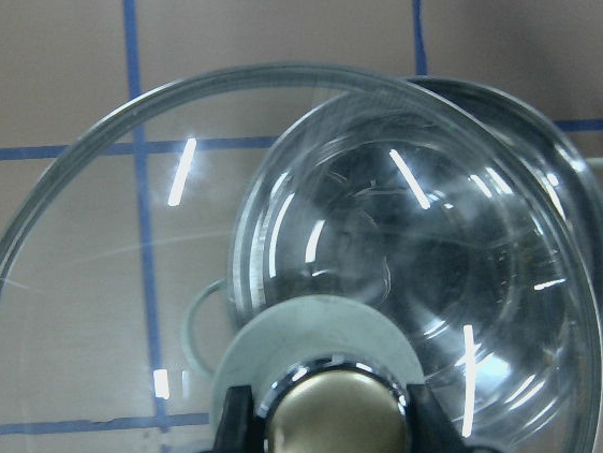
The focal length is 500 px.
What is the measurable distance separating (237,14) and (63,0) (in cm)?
14.6

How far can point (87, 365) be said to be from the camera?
424 mm

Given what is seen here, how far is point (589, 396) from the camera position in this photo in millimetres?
205

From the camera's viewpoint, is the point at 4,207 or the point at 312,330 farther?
the point at 4,207

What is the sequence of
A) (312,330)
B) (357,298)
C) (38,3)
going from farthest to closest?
1. (38,3)
2. (357,298)
3. (312,330)

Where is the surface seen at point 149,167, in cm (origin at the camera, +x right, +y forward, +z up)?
(-12.9, 42.0, 5.0)

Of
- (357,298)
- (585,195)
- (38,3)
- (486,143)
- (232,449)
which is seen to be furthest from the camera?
(38,3)

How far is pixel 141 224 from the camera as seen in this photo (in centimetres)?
42.2

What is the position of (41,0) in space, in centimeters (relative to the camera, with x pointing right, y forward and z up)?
(-21.8, 41.3, 18.9)

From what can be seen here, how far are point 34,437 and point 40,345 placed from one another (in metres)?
0.08

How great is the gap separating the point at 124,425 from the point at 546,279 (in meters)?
0.37

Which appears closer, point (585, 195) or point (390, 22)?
point (585, 195)

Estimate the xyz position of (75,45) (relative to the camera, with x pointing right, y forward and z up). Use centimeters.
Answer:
(-19.0, 41.5, 15.2)

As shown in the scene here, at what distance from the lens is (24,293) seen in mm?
420

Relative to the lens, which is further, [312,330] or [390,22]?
[390,22]

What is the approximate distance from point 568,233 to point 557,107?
279 mm

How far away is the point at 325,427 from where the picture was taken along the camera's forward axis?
0.13 m

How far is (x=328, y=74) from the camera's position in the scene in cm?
19.7

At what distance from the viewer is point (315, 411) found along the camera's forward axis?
132mm

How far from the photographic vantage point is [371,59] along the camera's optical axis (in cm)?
42.5

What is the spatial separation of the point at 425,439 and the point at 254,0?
385mm

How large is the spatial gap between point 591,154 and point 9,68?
504 mm

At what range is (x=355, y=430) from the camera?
0.13 m
